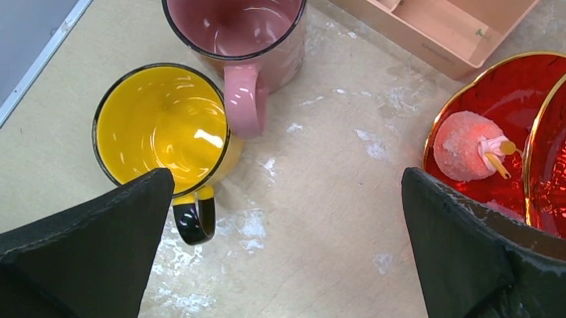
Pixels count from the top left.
Q: If a robot told to pick up whichever of the yellow mug seen at (x=159, y=117) or the pink sweet seen at (x=465, y=135) is on the left grabbed the wrong one, which did it grab?
A: the pink sweet
Q: For someone opposite the camera, to bring the pink sweet seen at (x=465, y=135) closer to the yellow mug seen at (x=159, y=117), should I say move it to your right or left?
A: right
